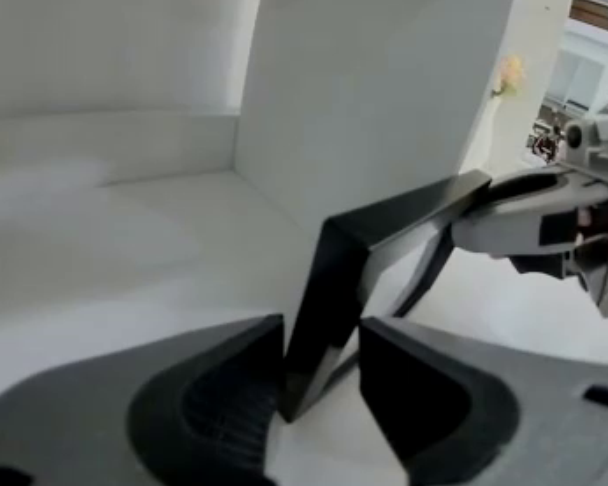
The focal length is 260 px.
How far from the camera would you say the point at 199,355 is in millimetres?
74

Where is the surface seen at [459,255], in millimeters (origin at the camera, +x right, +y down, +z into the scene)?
(173, 19, 271)

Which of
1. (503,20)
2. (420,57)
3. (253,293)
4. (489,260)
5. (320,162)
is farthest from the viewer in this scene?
(489,260)

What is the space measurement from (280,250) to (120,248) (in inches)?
4.44

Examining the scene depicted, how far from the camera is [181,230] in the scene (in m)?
0.20

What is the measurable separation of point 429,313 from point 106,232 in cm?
24.9

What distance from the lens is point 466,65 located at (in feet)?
0.32

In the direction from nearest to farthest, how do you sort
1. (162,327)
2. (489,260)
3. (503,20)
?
(503,20)
(162,327)
(489,260)

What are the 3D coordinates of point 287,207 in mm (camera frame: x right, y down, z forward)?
(-15, -31, 237)

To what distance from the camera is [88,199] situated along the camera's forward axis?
195 millimetres

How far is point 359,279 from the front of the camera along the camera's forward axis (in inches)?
3.05

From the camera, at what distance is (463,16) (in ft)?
0.28

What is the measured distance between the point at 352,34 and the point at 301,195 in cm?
13.0

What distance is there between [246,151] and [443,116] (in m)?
0.20

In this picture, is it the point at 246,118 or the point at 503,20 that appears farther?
the point at 246,118

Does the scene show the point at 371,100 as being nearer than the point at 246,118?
Yes

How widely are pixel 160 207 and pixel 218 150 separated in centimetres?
9.6

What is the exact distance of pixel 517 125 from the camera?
53.7cm

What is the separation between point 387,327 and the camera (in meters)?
0.10

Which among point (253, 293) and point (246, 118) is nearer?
point (253, 293)

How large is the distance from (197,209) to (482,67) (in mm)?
226

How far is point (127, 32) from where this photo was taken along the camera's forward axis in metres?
0.16

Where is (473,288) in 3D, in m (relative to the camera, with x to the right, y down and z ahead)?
(0.161, 0.050, 0.229)
